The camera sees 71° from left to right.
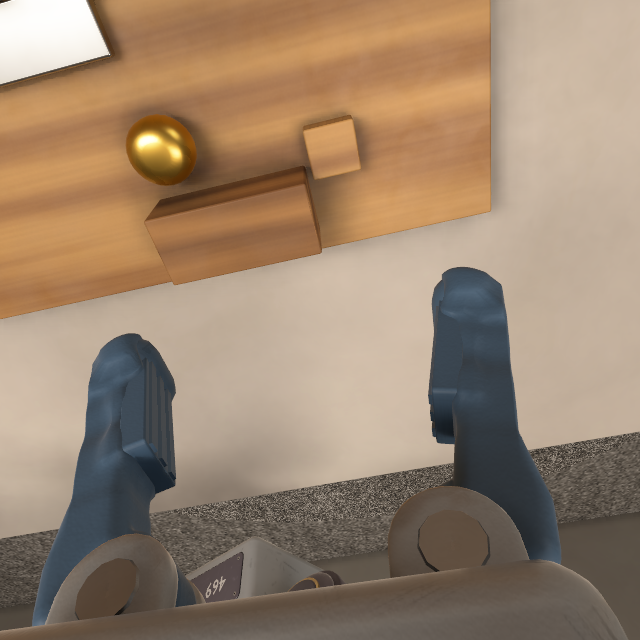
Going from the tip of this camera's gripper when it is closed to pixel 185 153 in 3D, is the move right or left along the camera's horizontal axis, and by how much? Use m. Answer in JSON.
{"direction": "left", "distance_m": 0.095}

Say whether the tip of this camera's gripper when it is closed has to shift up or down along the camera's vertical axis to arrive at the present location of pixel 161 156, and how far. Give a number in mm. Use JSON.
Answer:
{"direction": "up", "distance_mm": 126}

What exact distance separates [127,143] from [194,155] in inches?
1.91

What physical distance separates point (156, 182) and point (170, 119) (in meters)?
0.048

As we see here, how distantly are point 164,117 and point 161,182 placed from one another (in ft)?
0.155

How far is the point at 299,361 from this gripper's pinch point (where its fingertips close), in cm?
41.2

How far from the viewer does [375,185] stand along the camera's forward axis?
389 millimetres

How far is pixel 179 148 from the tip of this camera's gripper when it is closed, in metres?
0.269

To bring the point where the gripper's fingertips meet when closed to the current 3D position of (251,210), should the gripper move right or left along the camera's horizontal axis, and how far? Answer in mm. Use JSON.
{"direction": "left", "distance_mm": 46}

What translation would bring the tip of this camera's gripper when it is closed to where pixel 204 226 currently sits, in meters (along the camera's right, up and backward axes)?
(-0.084, 0.077, -0.229)

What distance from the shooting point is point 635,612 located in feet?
5.879

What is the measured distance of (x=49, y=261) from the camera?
1.375ft

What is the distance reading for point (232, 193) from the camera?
1.167 feet

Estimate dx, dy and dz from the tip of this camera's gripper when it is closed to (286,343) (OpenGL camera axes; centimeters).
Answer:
(-3.2, -2.4, -39.3)

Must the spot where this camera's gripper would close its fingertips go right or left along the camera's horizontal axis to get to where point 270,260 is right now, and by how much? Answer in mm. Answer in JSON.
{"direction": "left", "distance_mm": 34}

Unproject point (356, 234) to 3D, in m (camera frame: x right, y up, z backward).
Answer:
(0.034, 0.079, -0.415)

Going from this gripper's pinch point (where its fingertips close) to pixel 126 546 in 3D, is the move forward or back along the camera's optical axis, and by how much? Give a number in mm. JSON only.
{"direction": "back", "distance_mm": 52}

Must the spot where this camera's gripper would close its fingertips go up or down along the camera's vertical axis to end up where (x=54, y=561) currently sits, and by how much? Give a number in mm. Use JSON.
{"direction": "down", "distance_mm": 36}

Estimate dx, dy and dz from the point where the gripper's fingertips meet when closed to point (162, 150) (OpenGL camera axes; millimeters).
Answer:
(-111, 130, -211)

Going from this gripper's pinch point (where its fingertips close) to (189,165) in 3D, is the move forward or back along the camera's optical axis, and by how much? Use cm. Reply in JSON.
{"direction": "forward", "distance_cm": 22.5}
